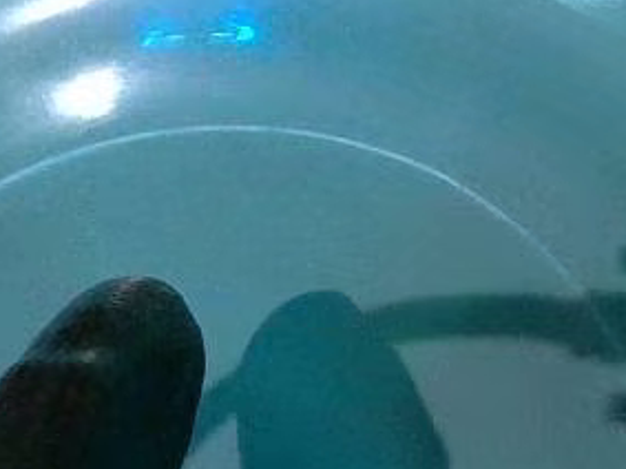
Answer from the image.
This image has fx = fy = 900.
In three-dimensional space, how far apart are the spot at pixel <107, 421> and the spot at pixel <604, 144>? 2.8 inches
The spot at pixel <565, 357> and the spot at pixel <315, 414>: distance? 1.2 inches
From this vantage point, how far off is the spot at pixel <604, 144>? 4.5 inches
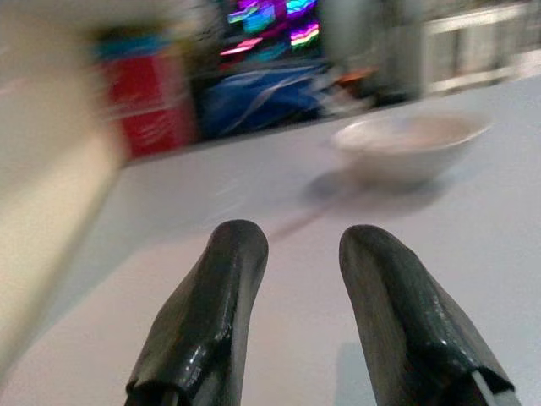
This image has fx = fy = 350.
In three-dimensional space, how far apart are the spot at pixel <84, 311> and the spot at pixel <222, 227>? 9.0 inches
The spot at pixel <141, 158> and the spot at pixel <450, 184>: distance? 23.9 inches
From this vantage point, how far off is the spot at pixel <450, 184>? 14.5 inches
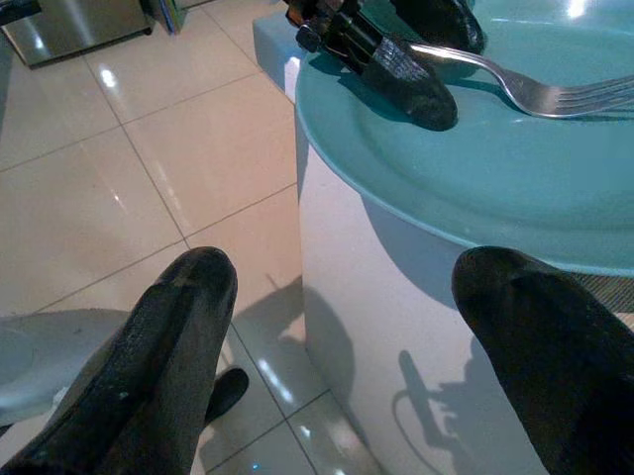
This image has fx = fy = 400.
In three-dimensional space, how far apart are the spot at pixel <592, 53> and the spot at pixel <419, 128>? 4.2 inches
The spot at pixel <387, 205> and the spot at pixel <528, 164>: distance? 3.0 inches
From this vantage point, how far off is the spot at pixel <528, 164>? 6.9 inches
